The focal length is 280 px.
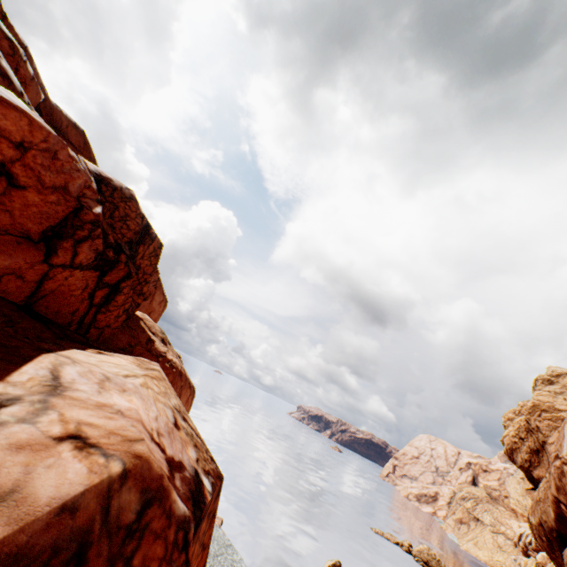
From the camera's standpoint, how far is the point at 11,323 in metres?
7.99

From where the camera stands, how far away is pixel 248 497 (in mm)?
45938

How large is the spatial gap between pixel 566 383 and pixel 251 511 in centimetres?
5904

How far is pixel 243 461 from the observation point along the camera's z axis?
2475 inches

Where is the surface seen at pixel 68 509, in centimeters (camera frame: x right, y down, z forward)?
(-298, 314, 393)

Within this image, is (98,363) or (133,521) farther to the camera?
(98,363)

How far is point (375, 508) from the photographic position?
74.6 metres

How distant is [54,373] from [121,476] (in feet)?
10.2

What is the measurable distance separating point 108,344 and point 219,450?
57.1 metres

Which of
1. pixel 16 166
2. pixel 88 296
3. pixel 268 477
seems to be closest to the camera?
pixel 16 166

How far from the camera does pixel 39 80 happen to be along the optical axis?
2191 centimetres

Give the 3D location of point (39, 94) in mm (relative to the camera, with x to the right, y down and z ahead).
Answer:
(-17004, -13177, 19750)

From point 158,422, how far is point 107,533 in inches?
118

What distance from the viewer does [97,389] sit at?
6406mm

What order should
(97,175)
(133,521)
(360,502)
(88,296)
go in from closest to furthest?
(133,521), (88,296), (97,175), (360,502)

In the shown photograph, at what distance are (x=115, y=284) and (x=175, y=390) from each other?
9.97 m

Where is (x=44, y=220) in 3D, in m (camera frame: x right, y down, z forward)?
(-8.92, -2.37, 10.59)

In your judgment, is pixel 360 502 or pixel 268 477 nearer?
pixel 268 477

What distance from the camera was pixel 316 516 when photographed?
168 ft

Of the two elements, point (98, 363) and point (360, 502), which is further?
point (360, 502)

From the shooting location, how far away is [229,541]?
32062mm

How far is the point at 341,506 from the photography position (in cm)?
6362

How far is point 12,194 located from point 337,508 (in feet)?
249
